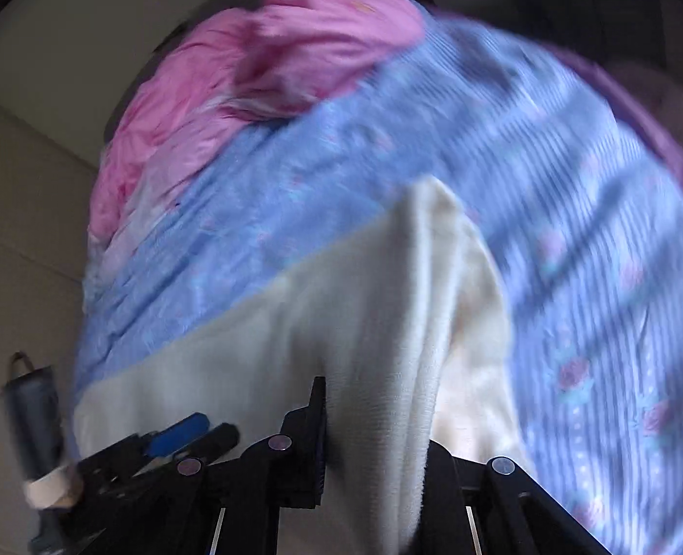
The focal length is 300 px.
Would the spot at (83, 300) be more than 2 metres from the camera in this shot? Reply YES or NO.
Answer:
NO
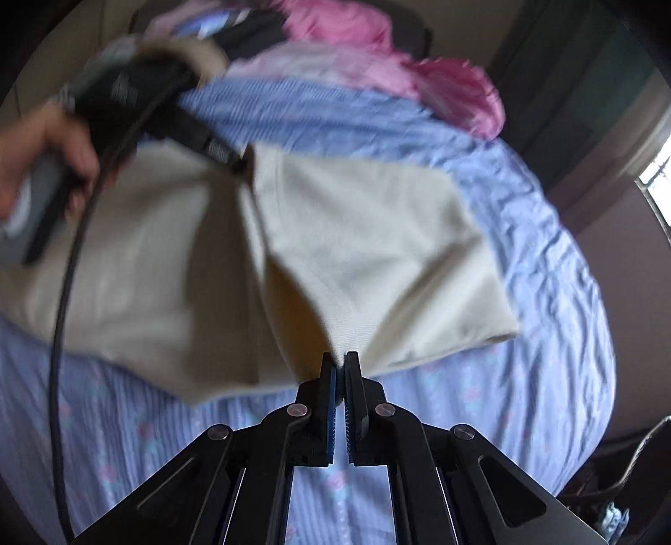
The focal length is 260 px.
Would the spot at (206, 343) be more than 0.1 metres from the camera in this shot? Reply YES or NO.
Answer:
YES
